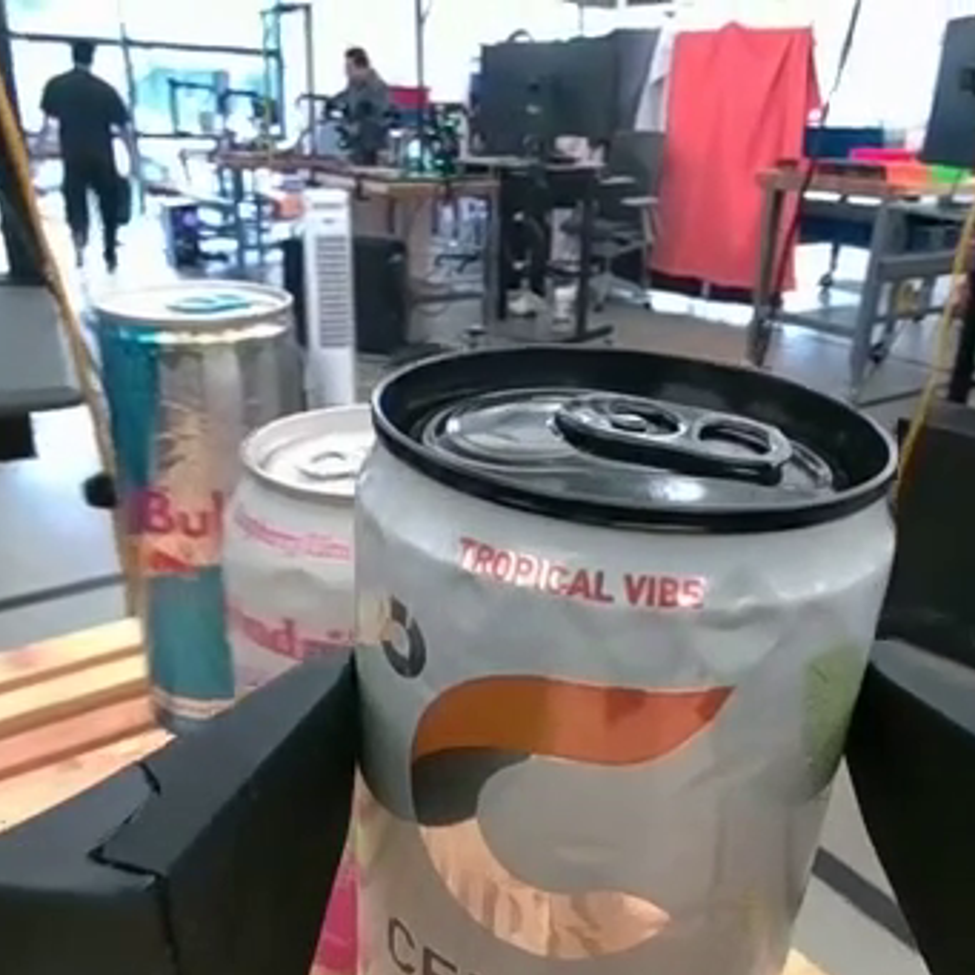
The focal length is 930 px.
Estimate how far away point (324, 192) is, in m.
3.37
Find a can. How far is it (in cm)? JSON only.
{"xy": [624, 527], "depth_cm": 7.9}
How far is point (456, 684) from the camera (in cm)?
8.6
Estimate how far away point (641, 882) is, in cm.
8.9
